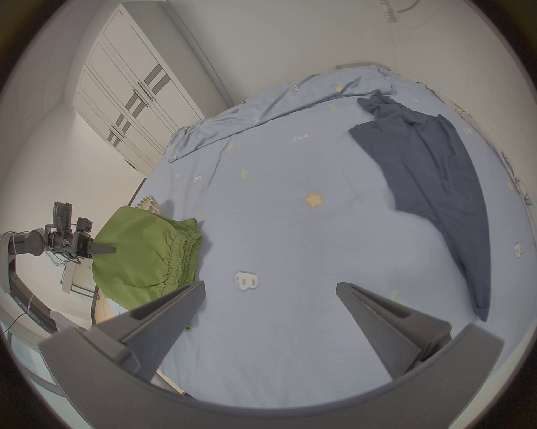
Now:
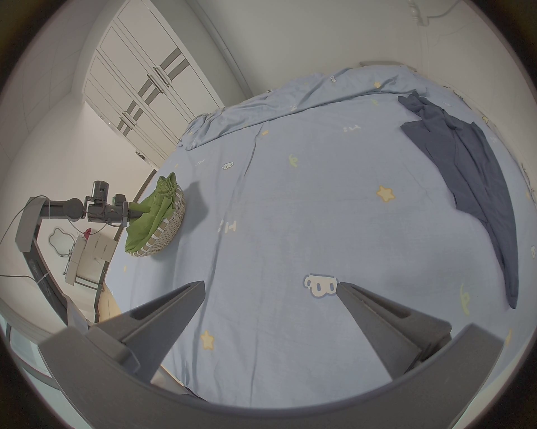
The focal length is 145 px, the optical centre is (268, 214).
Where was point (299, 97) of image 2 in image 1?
[262, 110]
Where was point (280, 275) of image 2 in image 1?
[219, 271]
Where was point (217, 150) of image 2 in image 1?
[191, 163]
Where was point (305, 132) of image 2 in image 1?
[261, 145]
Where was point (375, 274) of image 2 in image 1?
[289, 273]
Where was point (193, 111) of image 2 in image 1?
[177, 123]
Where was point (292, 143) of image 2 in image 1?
[247, 156]
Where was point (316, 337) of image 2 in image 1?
[239, 324]
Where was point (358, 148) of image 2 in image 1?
[301, 157]
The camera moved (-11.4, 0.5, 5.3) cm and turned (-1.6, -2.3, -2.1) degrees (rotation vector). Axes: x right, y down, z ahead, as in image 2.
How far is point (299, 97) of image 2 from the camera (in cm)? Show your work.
Match in image 1: (262, 110)
Lens distortion: too large to triangulate
Estimated depth ≈ 49.5 cm
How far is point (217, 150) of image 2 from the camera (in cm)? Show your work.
Match in image 1: (191, 163)
Lens distortion: too large to triangulate
Estimated depth ≈ 59.7 cm
